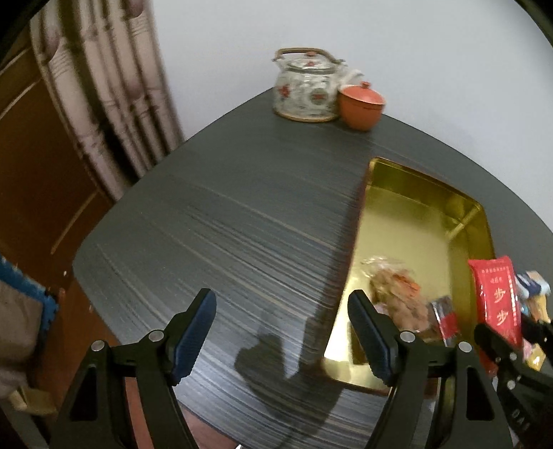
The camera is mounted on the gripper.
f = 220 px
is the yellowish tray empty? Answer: no, there are a few packaged things in it.
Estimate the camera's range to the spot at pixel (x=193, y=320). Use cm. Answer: 8.2 cm
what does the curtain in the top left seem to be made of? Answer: some kind of fabric
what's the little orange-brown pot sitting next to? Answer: it's next to the patterned teapot.
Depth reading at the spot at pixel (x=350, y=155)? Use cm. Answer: 31.4 cm
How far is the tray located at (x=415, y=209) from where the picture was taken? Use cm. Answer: 24.6 cm
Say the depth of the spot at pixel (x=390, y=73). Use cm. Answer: 33.4 cm
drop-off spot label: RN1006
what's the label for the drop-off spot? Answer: the drop-off spot's label is RN1006.
